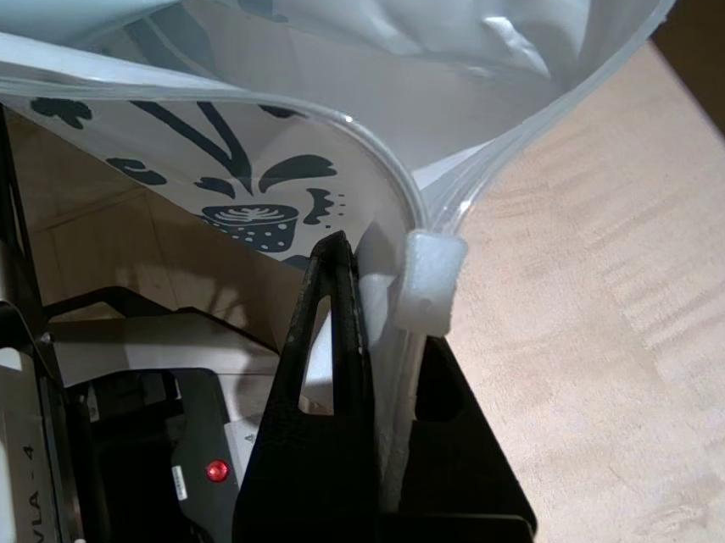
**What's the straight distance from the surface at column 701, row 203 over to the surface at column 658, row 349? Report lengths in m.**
0.069 metres

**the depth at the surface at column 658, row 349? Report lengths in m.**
0.223 metres

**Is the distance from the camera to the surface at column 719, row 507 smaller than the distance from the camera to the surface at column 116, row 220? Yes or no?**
Yes

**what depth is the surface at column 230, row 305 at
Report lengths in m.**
1.016 metres

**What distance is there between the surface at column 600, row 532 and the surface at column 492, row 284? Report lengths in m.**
0.097 metres

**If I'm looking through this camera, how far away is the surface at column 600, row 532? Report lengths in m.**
0.200 metres

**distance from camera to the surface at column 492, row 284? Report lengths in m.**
0.230 metres

